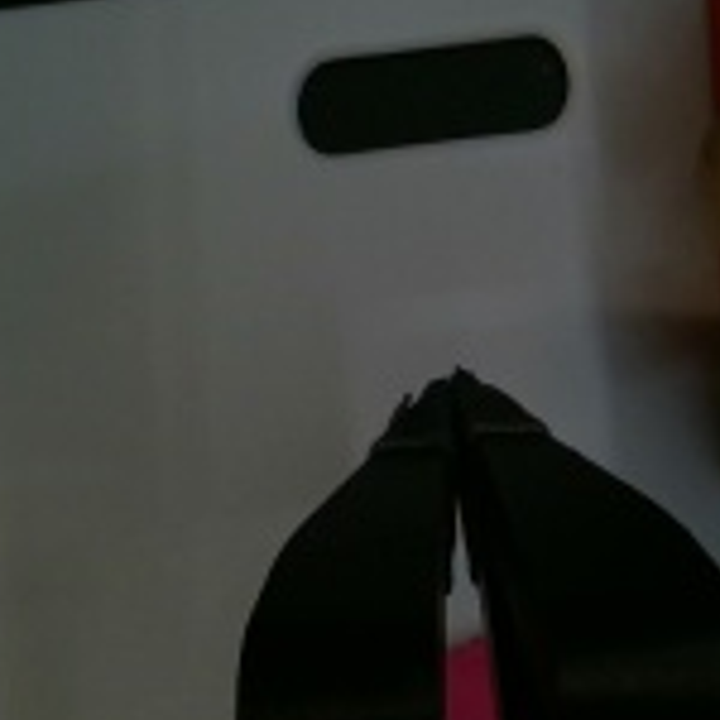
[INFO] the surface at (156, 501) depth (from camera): 8.6 inches
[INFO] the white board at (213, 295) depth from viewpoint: 8.7 inches
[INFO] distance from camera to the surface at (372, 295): 8.6 inches
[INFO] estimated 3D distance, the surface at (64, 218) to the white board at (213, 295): 1.9 inches
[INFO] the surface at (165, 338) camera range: 8.7 inches
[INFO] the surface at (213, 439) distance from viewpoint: 8.6 inches
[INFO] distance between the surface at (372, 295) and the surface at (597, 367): 2.7 inches
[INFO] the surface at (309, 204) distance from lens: 8.7 inches
